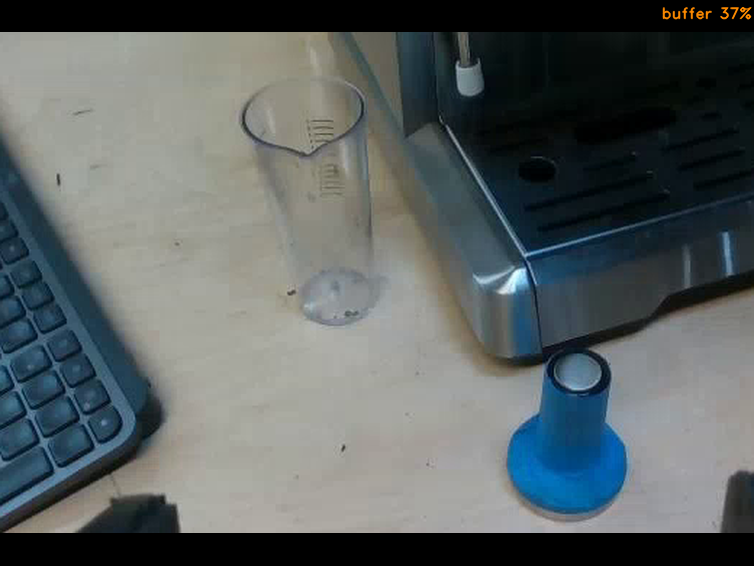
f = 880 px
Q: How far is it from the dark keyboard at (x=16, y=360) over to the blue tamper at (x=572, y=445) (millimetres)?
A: Roughly 263mm in a straight line.
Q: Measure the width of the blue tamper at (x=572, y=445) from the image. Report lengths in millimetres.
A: I'd estimate 42mm.
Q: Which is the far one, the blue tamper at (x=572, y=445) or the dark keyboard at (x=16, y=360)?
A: Probably the dark keyboard.
